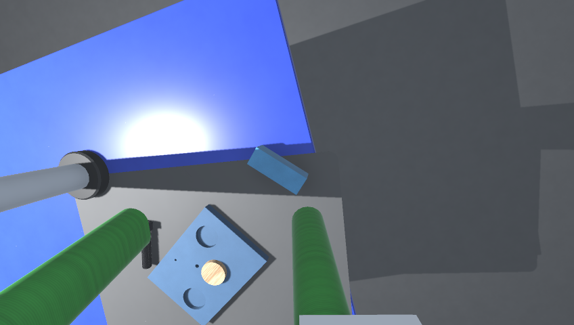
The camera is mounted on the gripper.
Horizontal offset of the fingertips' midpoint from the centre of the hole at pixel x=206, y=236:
218 mm
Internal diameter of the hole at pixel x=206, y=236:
41 mm
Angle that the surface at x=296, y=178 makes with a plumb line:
90 degrees
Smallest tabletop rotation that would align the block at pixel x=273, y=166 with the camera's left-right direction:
31 degrees
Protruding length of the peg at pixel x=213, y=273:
9 mm
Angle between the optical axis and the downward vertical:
13 degrees
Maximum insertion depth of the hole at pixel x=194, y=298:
7 mm
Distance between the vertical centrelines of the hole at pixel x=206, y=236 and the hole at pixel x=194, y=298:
129 mm
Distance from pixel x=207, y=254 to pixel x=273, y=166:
209 mm
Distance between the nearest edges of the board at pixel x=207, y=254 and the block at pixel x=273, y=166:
115 mm
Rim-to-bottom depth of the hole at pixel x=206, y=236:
7 mm
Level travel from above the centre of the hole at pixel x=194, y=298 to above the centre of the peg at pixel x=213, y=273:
75 mm
